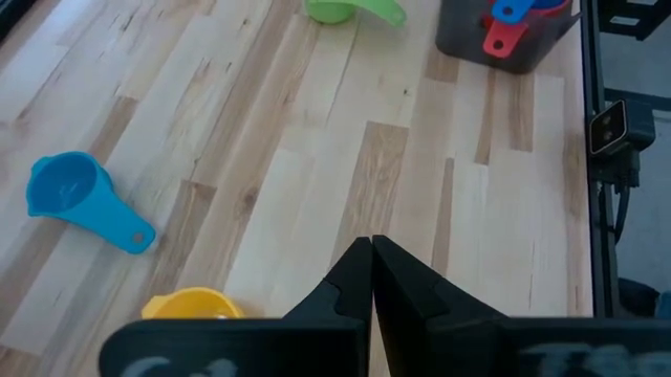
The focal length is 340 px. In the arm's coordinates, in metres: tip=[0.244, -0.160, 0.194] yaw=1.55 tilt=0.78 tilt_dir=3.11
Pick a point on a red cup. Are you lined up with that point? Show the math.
Red cup: at (501, 38)
Going straight down, the gripper lands at: (348, 313)
Error right in the picture ≈ 0.164 m
Error up in the picture ≈ 0.272 m
Picture right, in the arm's axes = (cos(yaw), sin(yaw)) = (cos(1.55), sin(1.55)) = (0.021, 1.000)
Picture up, in the arm's axes = (-sin(yaw), cos(yaw)) = (-1.000, 0.021)
Move = error right × picture right + error up × picture up = 0.164 × (0.021, 1.000) + 0.272 × (-1.000, 0.021) = (-0.269, 0.170) m
Goal = tip + move = (0.244, -0.160) + (-0.269, 0.170) = (-0.025, 0.010) m
Distance to move = √((-0.269)² + 0.170²) = 0.318 m
Lined up (within 0.02 m)? 0.318 ≥ 0.02, so no
